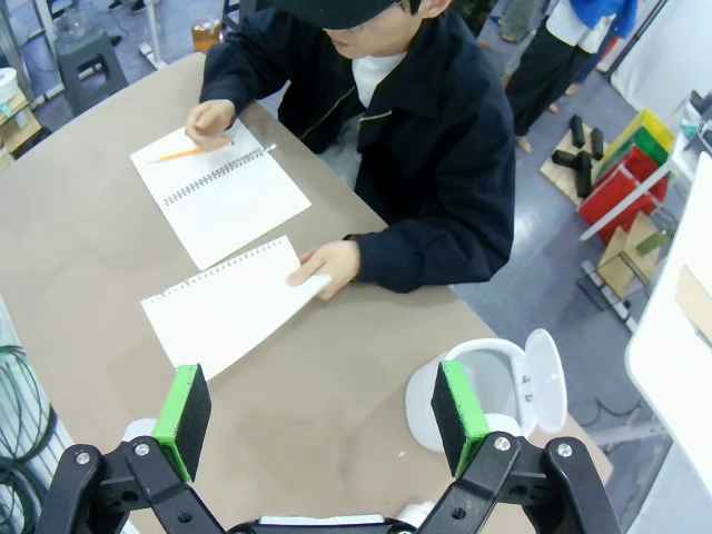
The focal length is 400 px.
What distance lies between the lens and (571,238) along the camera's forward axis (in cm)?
107.8

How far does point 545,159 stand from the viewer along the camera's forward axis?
3.942 feet

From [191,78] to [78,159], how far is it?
0.685ft

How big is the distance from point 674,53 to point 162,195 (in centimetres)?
212.8

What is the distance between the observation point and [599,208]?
1.003 meters

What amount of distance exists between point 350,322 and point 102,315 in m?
0.274

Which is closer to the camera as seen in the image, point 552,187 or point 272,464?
point 272,464

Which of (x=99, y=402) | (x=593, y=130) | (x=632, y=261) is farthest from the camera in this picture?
(x=593, y=130)

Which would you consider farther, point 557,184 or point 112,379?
point 557,184

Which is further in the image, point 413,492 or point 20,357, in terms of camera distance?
point 20,357

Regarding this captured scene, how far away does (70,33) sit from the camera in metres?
0.813

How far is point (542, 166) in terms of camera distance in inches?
46.66

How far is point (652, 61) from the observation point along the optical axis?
138.7 centimetres

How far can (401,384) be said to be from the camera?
406 millimetres

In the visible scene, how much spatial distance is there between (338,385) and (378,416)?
0.051 metres

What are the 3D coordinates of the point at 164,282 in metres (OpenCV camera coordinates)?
(-0.211, 0.008, 0.403)

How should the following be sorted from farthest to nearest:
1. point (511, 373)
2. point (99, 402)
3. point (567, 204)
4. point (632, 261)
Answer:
point (567, 204), point (632, 261), point (99, 402), point (511, 373)

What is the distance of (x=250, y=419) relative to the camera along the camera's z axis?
368mm

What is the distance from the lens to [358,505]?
34.8 cm

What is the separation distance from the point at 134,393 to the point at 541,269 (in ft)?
3.237

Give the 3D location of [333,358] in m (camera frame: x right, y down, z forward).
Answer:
(-0.027, 0.086, 0.406)

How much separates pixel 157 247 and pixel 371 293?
247mm

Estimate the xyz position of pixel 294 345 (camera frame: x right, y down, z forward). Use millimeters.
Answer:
(-66, 72, 406)
